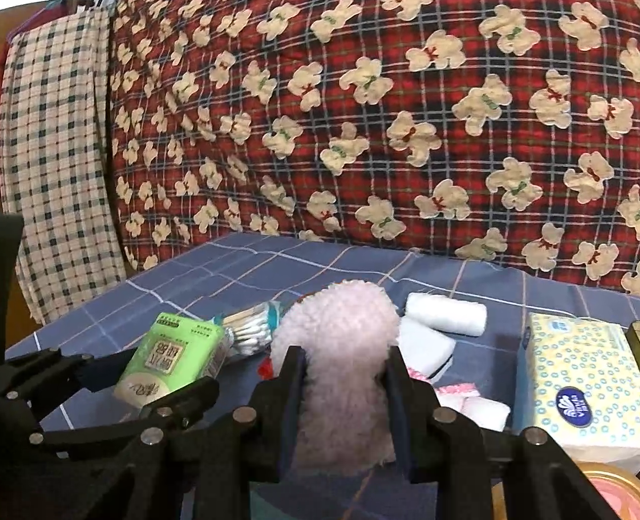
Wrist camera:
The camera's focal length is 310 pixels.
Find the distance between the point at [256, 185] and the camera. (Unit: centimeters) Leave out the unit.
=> 55.6
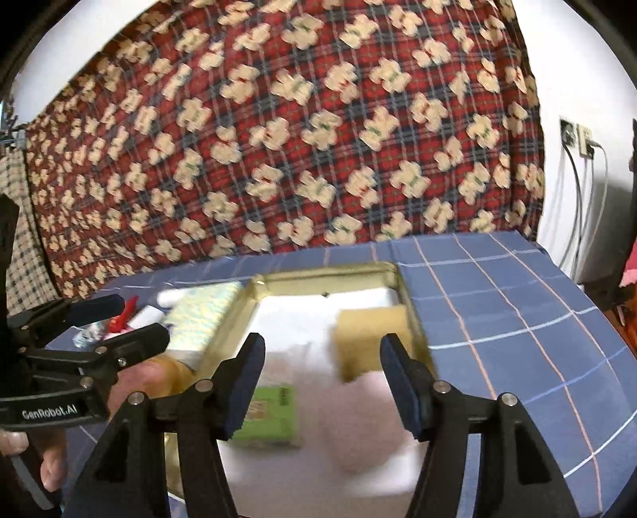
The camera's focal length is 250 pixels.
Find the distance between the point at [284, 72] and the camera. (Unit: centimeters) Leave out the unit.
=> 32.3
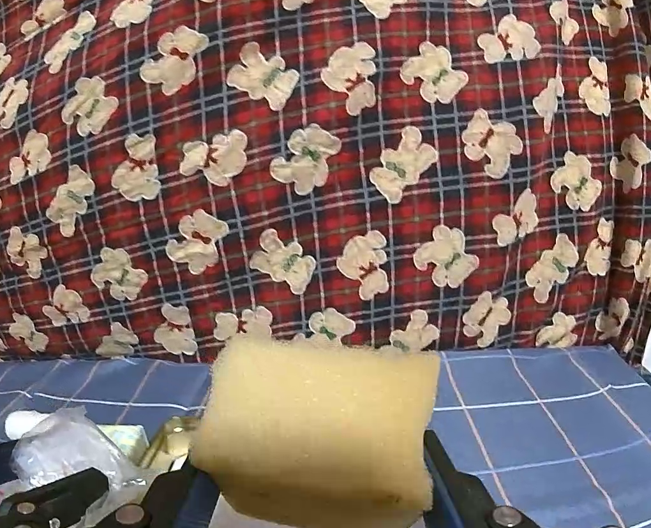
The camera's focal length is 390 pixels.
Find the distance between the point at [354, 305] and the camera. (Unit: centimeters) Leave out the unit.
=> 45.8
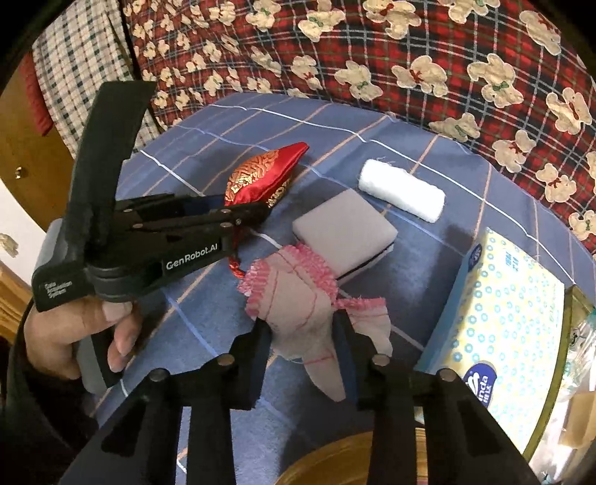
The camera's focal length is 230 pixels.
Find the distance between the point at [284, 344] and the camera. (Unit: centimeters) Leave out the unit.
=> 11.2
